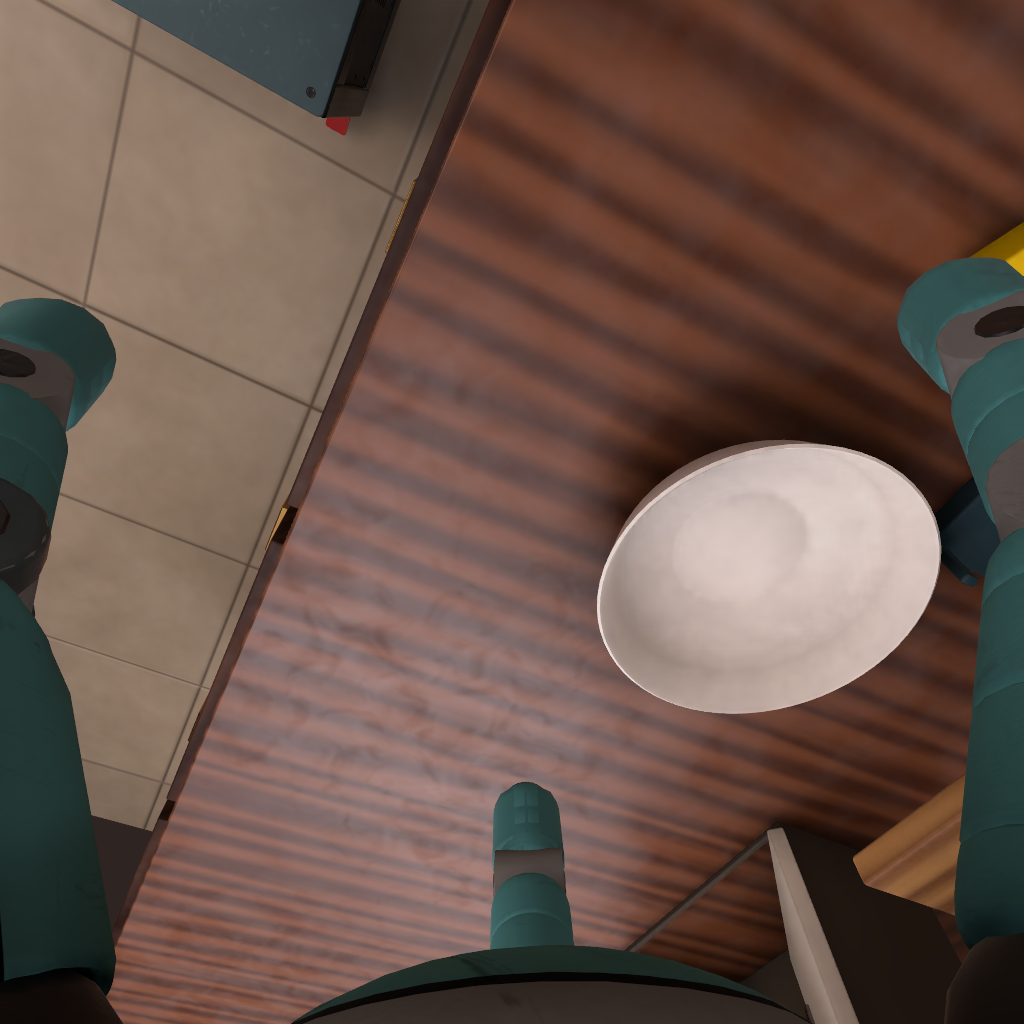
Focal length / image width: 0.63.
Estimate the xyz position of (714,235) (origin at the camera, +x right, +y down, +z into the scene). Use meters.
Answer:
(0.095, -0.129, 0.310)

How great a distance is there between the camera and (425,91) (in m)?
1.013

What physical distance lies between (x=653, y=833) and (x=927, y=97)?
0.521m

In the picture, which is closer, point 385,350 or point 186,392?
point 385,350

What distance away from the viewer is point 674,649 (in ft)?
1.358

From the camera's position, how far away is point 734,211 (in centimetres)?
30.4

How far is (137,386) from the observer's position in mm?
1251

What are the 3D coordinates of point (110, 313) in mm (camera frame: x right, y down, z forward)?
(-716, -354, 1181)

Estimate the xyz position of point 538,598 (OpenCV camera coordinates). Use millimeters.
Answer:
(17, 55, 420)

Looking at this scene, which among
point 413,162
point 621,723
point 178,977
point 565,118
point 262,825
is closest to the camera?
point 565,118

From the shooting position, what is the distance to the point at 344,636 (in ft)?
1.426

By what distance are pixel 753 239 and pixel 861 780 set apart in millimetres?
426

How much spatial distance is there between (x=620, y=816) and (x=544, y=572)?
0.254m

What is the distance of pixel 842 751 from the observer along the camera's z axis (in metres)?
0.498

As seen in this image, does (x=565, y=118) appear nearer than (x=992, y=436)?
No

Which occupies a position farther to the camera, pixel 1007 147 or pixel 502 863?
pixel 1007 147

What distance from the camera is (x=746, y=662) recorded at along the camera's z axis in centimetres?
41.7

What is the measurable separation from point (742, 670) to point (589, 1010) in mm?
419

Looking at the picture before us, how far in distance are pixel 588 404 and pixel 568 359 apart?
2.7 centimetres

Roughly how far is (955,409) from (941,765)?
0.519 meters

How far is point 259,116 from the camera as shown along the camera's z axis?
40.45 inches

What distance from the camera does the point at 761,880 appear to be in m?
0.586

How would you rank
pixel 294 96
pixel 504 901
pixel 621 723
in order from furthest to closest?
pixel 294 96, pixel 621 723, pixel 504 901
